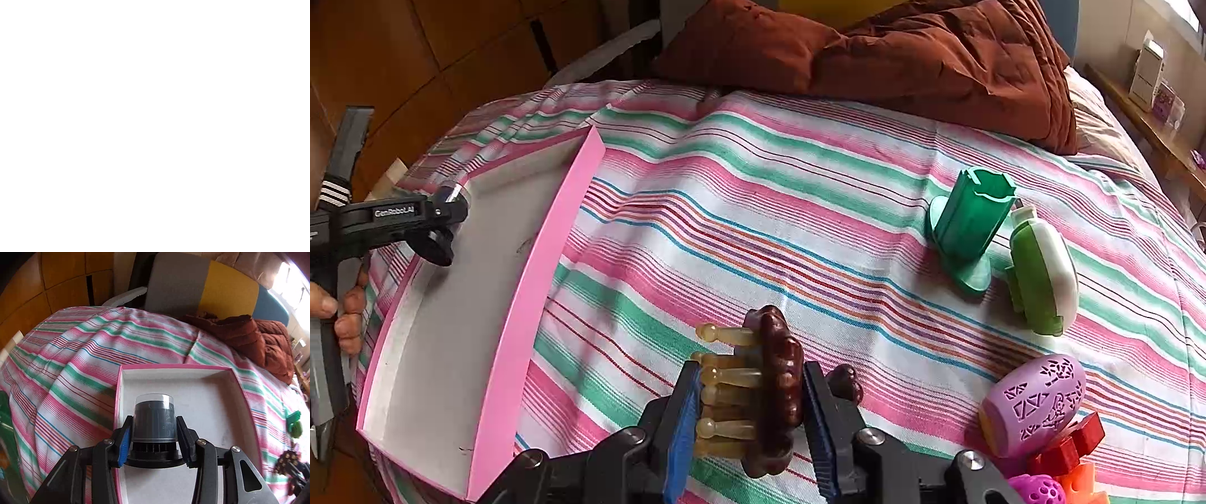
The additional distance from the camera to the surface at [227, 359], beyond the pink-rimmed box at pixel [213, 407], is seventy-two millimetres.
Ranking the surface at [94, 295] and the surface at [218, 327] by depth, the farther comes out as the surface at [94, 295].
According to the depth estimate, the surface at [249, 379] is two hundred ten millimetres from the camera.
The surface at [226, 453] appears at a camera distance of sixty-three millimetres.
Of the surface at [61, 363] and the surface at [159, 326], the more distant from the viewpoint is the surface at [159, 326].
